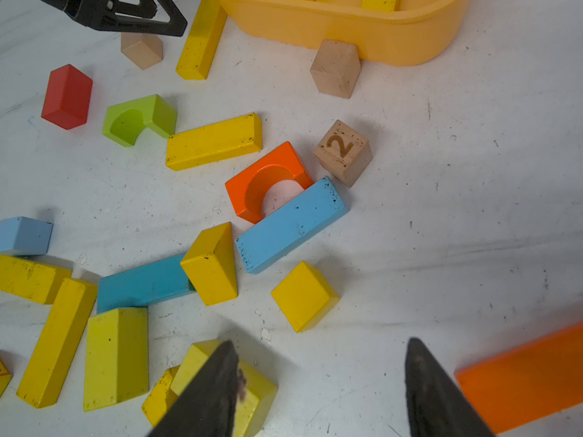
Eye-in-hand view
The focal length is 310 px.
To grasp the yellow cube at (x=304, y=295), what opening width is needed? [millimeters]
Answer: 33
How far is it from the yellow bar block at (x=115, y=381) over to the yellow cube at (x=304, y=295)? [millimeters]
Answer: 148
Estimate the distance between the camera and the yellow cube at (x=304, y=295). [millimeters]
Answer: 196
